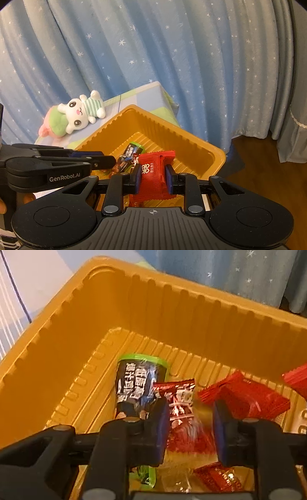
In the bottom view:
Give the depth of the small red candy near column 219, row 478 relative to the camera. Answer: around 8.6 in
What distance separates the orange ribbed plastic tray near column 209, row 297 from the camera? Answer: around 9.9 in
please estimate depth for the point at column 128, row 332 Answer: around 12.4 in
